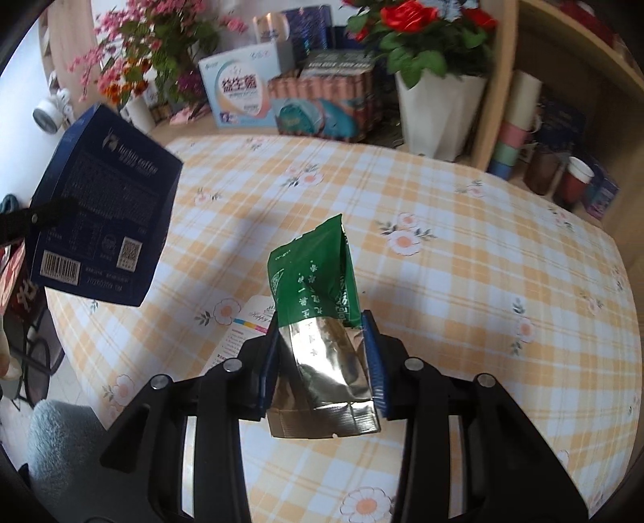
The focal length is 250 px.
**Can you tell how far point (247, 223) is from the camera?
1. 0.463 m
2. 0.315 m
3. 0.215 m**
2.

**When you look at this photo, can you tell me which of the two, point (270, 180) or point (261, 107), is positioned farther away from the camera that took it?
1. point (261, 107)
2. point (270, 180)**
1.

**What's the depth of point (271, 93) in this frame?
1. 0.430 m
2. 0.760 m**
1.

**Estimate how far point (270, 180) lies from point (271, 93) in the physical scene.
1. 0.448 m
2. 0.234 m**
2.

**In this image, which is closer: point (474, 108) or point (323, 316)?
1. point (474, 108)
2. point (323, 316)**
2.

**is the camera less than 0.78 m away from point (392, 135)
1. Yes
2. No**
1.

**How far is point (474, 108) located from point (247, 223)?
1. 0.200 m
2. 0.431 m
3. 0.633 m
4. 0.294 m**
2.

